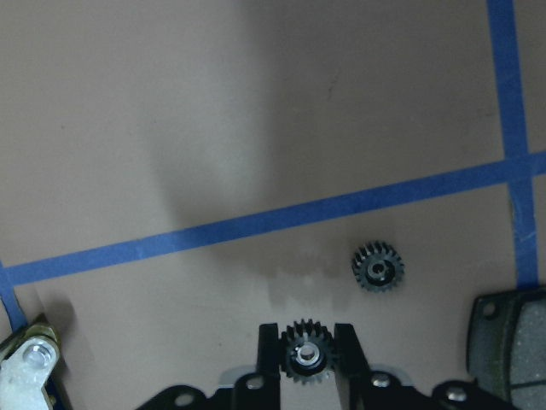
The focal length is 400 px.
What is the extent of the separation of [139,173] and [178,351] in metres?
0.090

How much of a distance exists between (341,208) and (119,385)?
0.144 m

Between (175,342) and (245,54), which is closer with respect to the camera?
(245,54)

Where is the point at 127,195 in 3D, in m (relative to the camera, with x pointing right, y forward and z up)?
(-0.066, 0.177, 0.005)

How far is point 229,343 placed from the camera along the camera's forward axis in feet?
0.640

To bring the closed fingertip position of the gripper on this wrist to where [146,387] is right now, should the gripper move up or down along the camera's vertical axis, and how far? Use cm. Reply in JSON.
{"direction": "down", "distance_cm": 3.5}

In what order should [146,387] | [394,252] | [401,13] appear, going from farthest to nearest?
[146,387], [394,252], [401,13]

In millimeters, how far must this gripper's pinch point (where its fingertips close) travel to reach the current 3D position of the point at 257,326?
38

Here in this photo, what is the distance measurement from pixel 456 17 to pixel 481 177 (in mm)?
66

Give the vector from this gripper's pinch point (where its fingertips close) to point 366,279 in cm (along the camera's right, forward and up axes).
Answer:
(2.8, 1.7, 2.5)

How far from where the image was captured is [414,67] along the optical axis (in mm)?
161

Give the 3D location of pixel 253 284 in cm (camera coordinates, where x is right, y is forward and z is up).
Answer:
(-1.0, 18.7, -3.7)

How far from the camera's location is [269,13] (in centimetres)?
15.7

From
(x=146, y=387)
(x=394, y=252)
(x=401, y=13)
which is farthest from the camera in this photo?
(x=146, y=387)

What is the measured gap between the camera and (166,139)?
0.170m

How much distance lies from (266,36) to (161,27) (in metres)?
0.042

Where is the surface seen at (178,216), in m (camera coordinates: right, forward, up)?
(-0.044, 0.179, -0.004)

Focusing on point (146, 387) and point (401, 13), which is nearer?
point (401, 13)

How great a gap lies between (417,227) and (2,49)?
0.192 metres

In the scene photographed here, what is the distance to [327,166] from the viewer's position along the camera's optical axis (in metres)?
0.172

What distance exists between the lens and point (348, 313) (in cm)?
18.9

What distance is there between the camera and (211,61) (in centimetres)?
16.2

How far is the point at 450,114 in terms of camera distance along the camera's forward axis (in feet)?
0.543

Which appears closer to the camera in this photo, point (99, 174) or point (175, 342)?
point (99, 174)

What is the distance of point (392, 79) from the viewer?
0.162 meters

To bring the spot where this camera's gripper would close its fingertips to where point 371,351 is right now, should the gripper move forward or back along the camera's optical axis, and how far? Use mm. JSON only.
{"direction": "forward", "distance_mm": 34}
